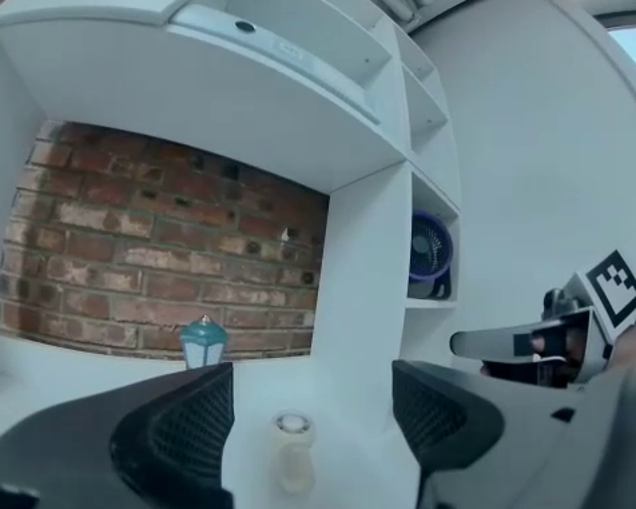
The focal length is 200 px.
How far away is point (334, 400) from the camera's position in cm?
37.9

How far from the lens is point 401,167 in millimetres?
351

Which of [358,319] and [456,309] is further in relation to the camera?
[456,309]

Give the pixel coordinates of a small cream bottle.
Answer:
(291,450)

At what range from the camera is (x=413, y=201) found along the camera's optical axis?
1.523 feet

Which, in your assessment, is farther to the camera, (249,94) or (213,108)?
(213,108)

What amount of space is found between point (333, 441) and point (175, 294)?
437mm

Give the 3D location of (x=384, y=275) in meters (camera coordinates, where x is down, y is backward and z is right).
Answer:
(0.038, -0.348, 0.118)

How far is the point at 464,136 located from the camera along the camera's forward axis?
596 mm

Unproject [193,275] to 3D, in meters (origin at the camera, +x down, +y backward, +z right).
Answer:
(0.047, -0.416, -0.285)

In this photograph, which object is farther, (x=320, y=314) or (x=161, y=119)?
(x=320, y=314)

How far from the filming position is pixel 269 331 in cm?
51.6

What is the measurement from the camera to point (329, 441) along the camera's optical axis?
27.7 centimetres

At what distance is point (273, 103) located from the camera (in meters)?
0.25

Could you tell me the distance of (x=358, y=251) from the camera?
16.19 inches

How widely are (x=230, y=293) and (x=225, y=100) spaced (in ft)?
1.31

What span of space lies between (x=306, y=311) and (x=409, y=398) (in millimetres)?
536

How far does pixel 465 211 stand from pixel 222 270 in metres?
0.76
